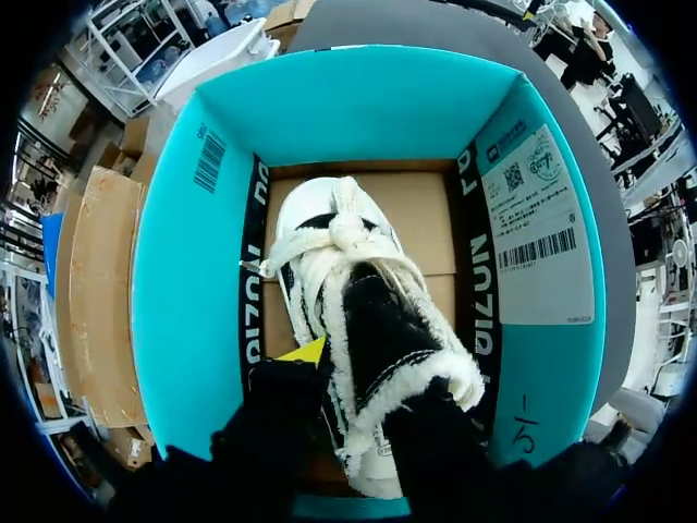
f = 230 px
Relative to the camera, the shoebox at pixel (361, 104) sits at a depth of 13cm.
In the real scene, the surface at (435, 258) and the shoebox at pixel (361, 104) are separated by 15cm, point to point.
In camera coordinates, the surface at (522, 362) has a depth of 11cm.
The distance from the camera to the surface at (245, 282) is 16cm.
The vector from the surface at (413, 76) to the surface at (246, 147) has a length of 14cm.
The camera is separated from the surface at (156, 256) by 8cm.
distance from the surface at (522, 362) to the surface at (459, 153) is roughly 18cm
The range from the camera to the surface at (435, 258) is 21cm.
